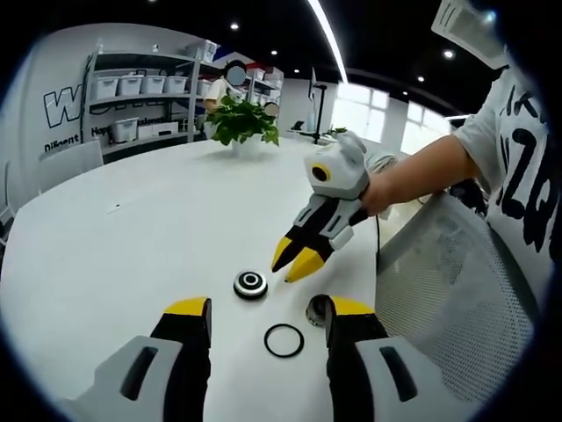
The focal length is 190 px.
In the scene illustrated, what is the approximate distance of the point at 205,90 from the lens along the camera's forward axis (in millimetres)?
2072

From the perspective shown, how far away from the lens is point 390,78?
2970 mm

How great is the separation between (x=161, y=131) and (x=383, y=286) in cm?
271.8

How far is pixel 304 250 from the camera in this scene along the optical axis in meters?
0.211

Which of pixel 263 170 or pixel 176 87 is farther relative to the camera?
pixel 176 87

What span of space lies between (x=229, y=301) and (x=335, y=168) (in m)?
0.205

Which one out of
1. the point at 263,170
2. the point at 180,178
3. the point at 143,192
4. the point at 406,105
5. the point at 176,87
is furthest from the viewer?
the point at 406,105

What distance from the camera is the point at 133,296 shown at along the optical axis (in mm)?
177

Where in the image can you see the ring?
(283, 339)

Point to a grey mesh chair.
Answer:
(448, 291)

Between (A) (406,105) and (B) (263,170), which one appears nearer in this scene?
(B) (263,170)

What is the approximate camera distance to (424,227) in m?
0.260

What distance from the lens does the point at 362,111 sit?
4.226 metres

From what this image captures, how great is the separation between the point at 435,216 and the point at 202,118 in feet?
9.550

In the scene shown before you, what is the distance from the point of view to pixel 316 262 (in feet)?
0.664

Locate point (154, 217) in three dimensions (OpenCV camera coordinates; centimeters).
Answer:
(-26.4, 0.6, 34.1)

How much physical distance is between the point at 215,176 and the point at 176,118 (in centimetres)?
252.1

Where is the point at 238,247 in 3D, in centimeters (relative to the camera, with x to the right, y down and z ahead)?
(-6.4, 5.5, 30.6)

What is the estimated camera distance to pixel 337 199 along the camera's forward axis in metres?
0.237
